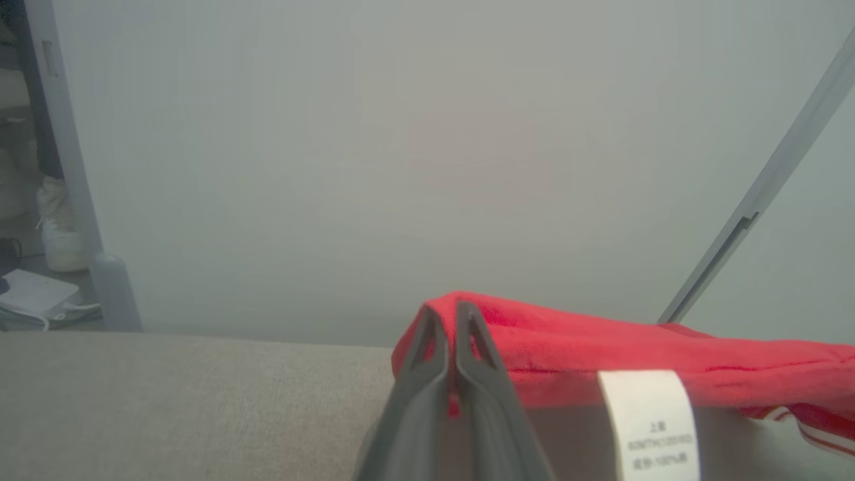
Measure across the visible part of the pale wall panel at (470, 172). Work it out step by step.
Physical span: about 92.2 cm
Endpoints: (86, 172), (756, 172)
Span in the image = 756 - 86 = 670 px
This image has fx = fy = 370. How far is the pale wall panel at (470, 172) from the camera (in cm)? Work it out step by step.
Distance from the camera = focal length * physical span / span in the image = 370 * 92.2 / 670 = 50.9 cm
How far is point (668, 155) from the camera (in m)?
0.539
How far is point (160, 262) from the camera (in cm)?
48.5
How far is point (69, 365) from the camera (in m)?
0.236
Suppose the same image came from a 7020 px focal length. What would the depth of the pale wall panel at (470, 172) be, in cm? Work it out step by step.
Distance from the camera = focal length * physical span / span in the image = 7020 * 92.2 / 670 = 966.0 cm
